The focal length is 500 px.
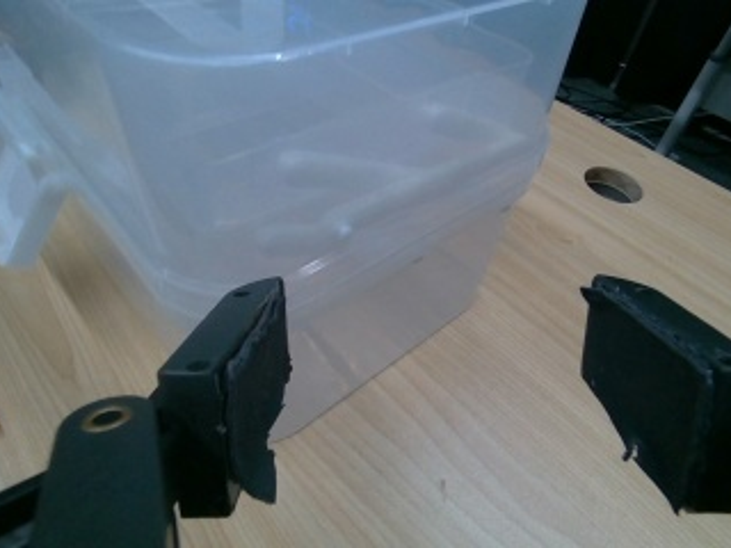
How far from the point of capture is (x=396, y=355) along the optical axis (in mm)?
261

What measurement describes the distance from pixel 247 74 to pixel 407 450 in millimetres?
181

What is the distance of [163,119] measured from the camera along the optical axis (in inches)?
4.54

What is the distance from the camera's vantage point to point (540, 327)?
0.288 meters

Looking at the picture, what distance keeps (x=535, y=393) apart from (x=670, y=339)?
0.651ft

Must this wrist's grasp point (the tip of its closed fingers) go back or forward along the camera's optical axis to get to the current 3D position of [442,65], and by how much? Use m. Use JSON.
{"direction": "forward", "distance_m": 0.041}

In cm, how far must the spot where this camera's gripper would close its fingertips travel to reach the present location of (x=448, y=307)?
16.4

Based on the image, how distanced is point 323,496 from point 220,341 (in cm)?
16.5

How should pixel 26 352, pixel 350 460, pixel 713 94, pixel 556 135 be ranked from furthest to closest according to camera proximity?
pixel 713 94 > pixel 556 135 > pixel 26 352 > pixel 350 460

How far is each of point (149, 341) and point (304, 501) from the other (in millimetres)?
117

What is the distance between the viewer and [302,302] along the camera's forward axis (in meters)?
0.170

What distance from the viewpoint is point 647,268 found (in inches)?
13.02

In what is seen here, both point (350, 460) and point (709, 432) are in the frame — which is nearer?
point (709, 432)

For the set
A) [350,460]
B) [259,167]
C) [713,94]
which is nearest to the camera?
[259,167]

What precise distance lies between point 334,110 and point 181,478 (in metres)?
0.101

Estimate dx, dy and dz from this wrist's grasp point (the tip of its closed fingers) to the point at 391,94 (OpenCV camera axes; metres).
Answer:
(-0.007, -0.060, 0.035)

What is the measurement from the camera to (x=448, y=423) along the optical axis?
0.243 meters

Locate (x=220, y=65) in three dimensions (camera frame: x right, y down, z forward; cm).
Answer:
(-3.1, -4.6, 11.0)

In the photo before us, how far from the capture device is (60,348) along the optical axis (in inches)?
10.11

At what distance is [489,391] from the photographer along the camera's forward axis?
25.6 cm

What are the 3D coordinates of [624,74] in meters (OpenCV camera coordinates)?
(1.024, -0.789, 1.891)

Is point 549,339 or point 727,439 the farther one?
point 549,339

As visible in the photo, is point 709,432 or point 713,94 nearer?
point 709,432

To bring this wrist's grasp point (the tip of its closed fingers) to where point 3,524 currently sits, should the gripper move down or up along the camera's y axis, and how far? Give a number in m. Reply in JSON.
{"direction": "down", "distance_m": 0.021}

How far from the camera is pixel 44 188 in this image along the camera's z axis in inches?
8.24

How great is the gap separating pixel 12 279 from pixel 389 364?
8.39 inches

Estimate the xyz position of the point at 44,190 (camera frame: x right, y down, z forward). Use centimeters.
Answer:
(-13.1, -3.4, 21.0)
